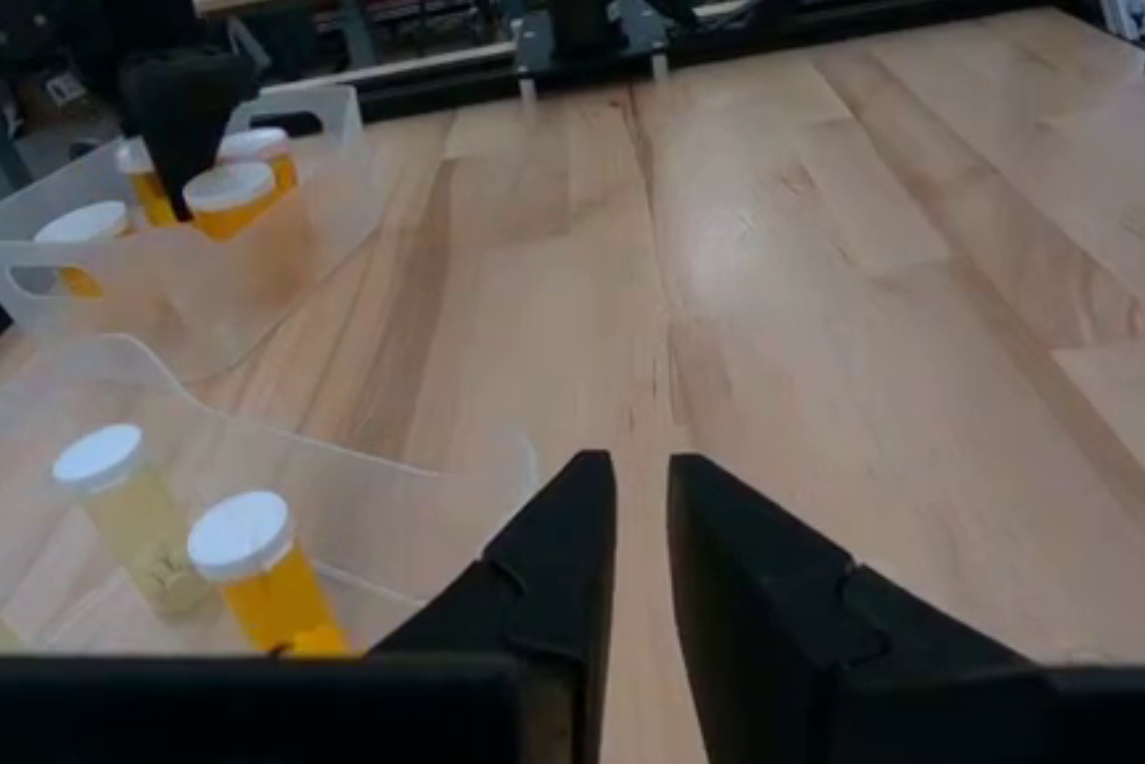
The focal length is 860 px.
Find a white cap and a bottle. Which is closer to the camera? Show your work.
White cap: at (241, 532), depth ≈ 22.0 cm
Bottle: at (107, 474), depth ≈ 25.7 cm
Compare the depths: 22.0 < 25.7
Closer to the camera: white cap
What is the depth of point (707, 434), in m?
0.321
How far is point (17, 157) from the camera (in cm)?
285.0
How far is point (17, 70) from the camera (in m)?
0.382
